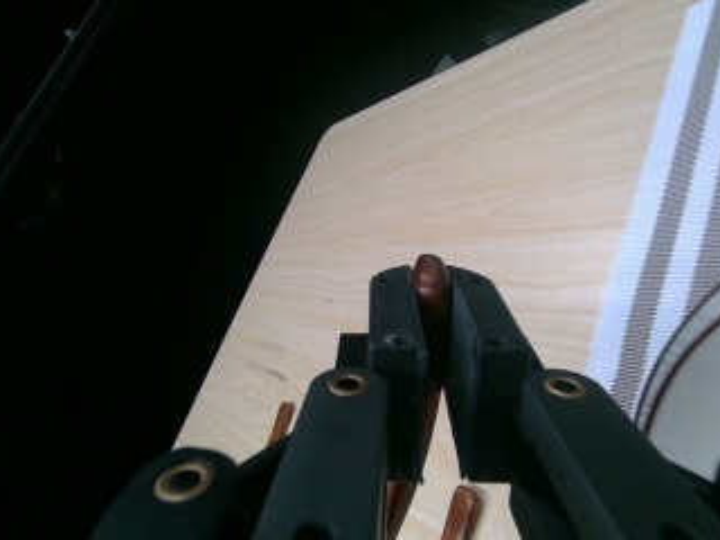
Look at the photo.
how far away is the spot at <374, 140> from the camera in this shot About 0.547m from the camera.
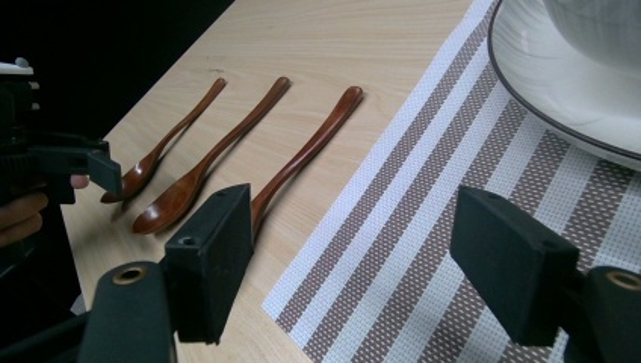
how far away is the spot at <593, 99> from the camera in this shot About 0.138m from the camera.
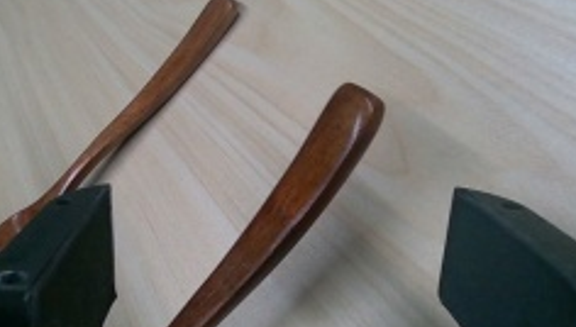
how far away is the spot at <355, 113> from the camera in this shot About 0.135m from the camera.
